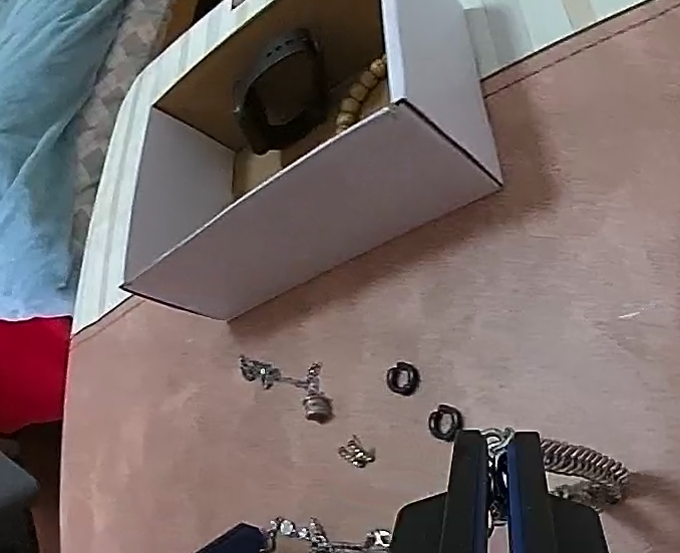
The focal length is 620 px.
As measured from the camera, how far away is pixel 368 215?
0.847ft

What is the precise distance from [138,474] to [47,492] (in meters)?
1.383

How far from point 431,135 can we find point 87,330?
380mm

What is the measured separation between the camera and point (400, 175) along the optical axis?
0.765 ft

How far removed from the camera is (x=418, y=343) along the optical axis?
0.823ft

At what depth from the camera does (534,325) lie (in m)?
0.217

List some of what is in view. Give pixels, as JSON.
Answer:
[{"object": "thick silver chain", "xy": [586, 468]}]

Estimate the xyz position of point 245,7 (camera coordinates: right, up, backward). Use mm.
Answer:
(-88, 220, -479)

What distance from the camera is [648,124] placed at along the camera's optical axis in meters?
0.208

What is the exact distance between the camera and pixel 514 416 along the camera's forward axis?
0.692 ft

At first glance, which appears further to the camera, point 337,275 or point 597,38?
point 337,275

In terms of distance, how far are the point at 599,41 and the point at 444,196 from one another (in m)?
0.096

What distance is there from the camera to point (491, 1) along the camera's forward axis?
287 millimetres

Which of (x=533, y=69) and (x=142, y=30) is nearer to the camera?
(x=533, y=69)

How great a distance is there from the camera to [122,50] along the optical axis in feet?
2.353

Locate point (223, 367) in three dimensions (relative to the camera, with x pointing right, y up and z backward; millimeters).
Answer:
(-66, -50, -339)

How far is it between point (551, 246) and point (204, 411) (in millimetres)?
215

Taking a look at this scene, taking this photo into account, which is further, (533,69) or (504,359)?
(533,69)
